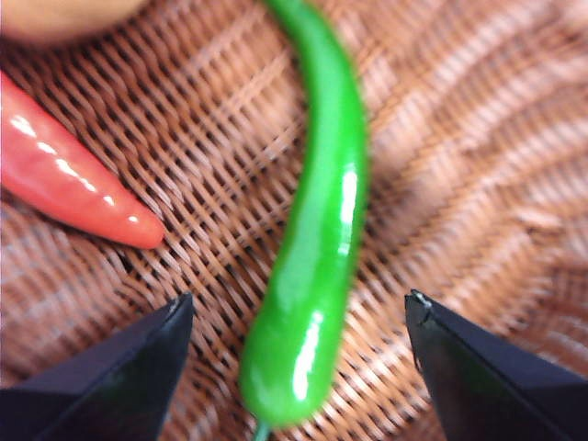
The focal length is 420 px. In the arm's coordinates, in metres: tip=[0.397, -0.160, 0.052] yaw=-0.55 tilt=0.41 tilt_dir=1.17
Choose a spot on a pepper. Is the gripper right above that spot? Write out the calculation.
Pepper: pixel (312, 239)
Spot straight below the gripper: (301, 302)
Offset right in the picture ≈ 0.004 m
Offset up in the picture ≈ 0.021 m
Picture right, in the arm's axes = (cos(yaw), sin(yaw)) = (cos(-0.55), sin(-0.55)) = (0.853, -0.523)
Picture up, in the arm's axes = (-sin(yaw), cos(yaw)) = (0.523, 0.853)
Move = offset right × picture right + offset up × picture up = 0.004 × (0.853, -0.523) + 0.021 × (0.523, 0.853) = (0.014, 0.016) m
New position = tip + move = (0.397, -0.160) + (0.014, 0.016) = (0.411, -0.144) m
Length of the move = √(0.014² + 0.016²) = 0.021 m
Lined up (within 0.02 m)? 0.021 ≥ 0.02, so no
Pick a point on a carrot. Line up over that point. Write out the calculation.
Carrot: pixel (63, 175)
Spot straight below the gripper: (301, 302)
Offset right in the picture ≈ -0.082 m
Offset up in the picture ≈ 0.044 m
Picture right, in the arm's axes = (cos(yaw), sin(yaw)) = (cos(-0.55), sin(-0.55)) = (0.853, -0.523)
Picture up, in the arm's axes = (-sin(yaw), cos(yaw)) = (0.523, 0.853)
Move = offset right × picture right + offset up × picture up = -0.082 × (0.853, -0.523) + 0.044 × (0.523, 0.853) = (-0.047, 0.080) m
New position = tip + move = (0.397, -0.160) + (-0.047, 0.080) = (0.350, -0.080) m
Length of the move = √((-0.047)² + 0.080²) = 0.093 m
Lined up before moving (within 0.02 m)? 0.093 ≥ 0.02, so no
